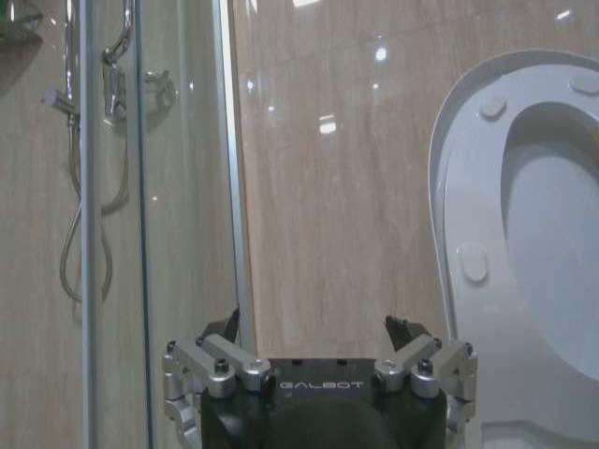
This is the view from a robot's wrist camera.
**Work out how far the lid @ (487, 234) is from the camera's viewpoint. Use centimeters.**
About 43.2 cm.

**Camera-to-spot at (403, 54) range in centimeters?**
About 84.4 cm.

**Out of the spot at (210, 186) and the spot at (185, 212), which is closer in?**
The spot at (185, 212).

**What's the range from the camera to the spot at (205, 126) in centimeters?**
About 71.6 cm.

